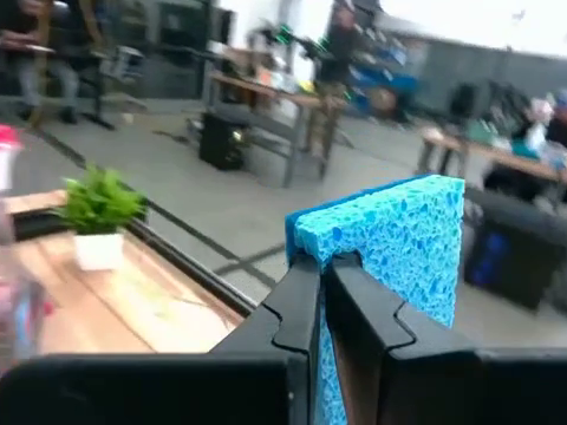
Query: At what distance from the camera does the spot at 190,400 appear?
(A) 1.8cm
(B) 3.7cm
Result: (B) 3.7cm
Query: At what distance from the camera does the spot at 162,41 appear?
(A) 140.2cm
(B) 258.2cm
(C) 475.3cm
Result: (C) 475.3cm
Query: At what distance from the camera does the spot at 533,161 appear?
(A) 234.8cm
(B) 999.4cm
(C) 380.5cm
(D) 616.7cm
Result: (A) 234.8cm
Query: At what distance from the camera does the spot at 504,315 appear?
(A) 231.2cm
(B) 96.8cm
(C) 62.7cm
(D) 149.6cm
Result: (A) 231.2cm
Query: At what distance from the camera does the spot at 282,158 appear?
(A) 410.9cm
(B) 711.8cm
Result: (A) 410.9cm
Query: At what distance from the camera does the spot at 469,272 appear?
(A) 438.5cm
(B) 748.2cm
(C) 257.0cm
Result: (C) 257.0cm
